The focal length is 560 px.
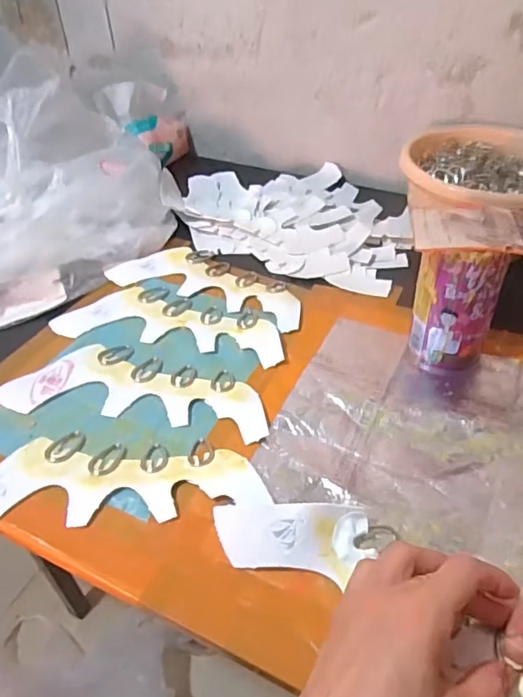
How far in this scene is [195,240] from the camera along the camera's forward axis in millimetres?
649

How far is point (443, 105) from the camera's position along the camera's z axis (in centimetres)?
64.6

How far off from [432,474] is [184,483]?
0.177m

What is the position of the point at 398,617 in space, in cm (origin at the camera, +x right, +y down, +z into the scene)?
(6.6, 13.0, 26.9)

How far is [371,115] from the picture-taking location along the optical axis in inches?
27.44

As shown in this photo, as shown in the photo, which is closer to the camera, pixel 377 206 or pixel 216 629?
pixel 216 629

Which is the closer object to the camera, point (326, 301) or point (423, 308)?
point (423, 308)

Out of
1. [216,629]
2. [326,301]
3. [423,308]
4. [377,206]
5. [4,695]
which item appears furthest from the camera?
[4,695]

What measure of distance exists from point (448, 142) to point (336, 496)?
43.6 cm

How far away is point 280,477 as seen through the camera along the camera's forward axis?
0.398 metres

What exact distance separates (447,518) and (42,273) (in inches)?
17.25

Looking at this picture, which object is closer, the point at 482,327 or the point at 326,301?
the point at 482,327

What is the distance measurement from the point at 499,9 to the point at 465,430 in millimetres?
440

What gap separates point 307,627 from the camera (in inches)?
12.89

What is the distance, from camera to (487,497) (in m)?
0.383

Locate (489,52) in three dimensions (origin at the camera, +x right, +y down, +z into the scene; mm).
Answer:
(243, -315, 591)

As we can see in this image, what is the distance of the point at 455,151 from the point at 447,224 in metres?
0.241

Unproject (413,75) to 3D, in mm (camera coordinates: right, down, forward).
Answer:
(177, -318, 648)

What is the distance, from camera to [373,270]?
585 millimetres

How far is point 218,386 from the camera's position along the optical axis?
0.470 m

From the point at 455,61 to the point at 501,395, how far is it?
387 millimetres

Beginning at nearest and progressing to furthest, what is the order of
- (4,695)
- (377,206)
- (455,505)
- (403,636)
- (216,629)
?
1. (403,636)
2. (216,629)
3. (455,505)
4. (377,206)
5. (4,695)

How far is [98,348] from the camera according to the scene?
1.665ft
